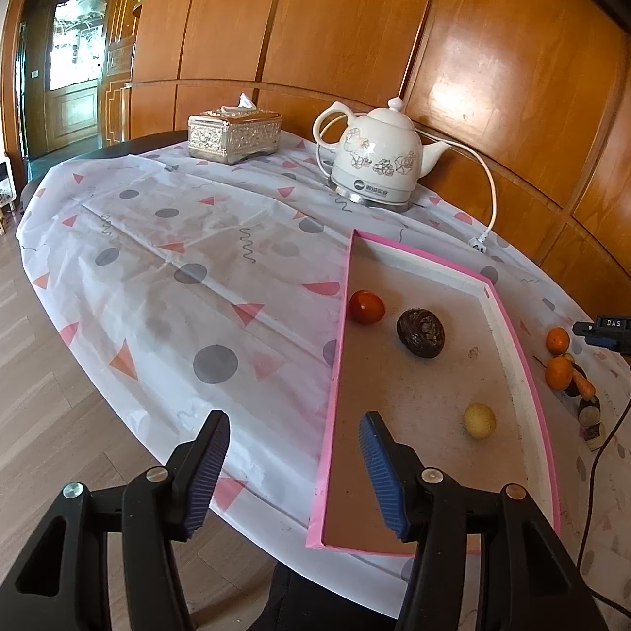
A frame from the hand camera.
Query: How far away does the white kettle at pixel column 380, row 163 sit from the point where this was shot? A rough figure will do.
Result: 391 mm
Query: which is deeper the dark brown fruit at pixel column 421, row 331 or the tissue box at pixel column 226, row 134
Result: The tissue box
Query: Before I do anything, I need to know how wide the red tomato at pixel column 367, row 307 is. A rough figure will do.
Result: 31 mm
